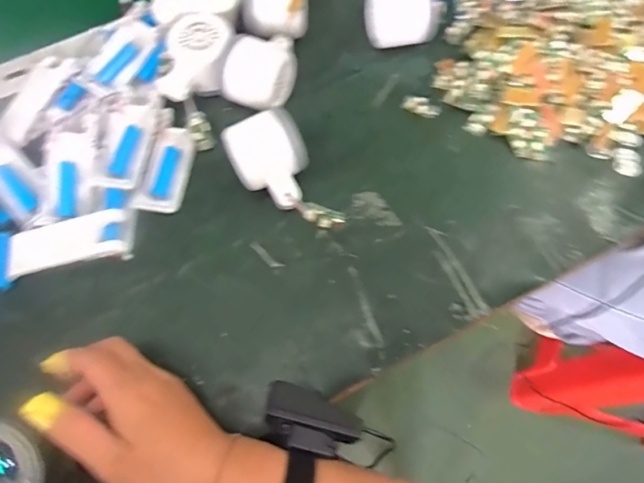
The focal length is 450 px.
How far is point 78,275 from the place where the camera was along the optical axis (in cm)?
38.5

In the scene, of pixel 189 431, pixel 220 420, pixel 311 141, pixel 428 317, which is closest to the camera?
pixel 189 431

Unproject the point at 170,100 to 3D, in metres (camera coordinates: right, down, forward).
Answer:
(-0.143, -0.132, 0.418)

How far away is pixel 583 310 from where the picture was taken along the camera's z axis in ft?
1.919

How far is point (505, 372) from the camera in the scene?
103.8 centimetres

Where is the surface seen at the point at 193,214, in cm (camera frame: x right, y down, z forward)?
(-11.7, -2.4, 40.4)

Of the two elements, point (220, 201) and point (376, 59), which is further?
point (376, 59)

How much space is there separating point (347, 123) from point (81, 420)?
12.85 inches

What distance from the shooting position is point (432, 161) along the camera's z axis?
42.6 cm

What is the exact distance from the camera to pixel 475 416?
1043 millimetres

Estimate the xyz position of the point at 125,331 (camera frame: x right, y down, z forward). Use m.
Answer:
(-0.162, 0.074, 0.365)

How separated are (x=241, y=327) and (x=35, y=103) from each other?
300mm

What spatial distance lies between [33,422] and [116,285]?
0.137 metres

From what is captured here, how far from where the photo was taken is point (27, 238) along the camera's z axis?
379mm

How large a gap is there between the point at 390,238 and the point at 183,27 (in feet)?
0.901

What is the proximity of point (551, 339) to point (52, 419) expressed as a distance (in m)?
0.936

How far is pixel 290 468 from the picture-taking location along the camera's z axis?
0.296 metres

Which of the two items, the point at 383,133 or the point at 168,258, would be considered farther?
the point at 383,133

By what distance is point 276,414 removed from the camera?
32.1 centimetres

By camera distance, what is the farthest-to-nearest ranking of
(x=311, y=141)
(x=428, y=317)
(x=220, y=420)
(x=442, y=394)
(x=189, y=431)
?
(x=442, y=394) → (x=311, y=141) → (x=428, y=317) → (x=220, y=420) → (x=189, y=431)

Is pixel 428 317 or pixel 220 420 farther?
pixel 428 317

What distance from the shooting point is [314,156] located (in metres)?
0.417

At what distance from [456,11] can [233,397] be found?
44.1cm
